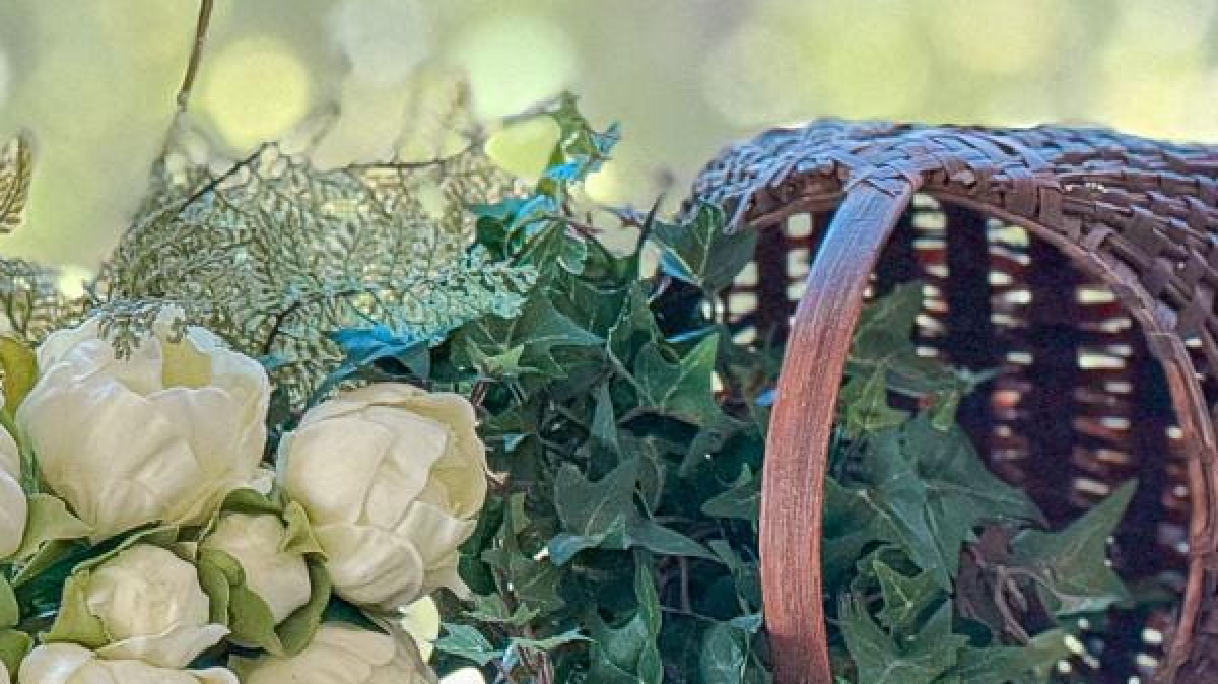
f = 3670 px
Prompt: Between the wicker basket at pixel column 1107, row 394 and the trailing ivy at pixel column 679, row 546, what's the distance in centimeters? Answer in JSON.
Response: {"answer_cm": 19.6}

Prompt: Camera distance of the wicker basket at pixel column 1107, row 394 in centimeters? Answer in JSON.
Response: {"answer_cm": 119.9}

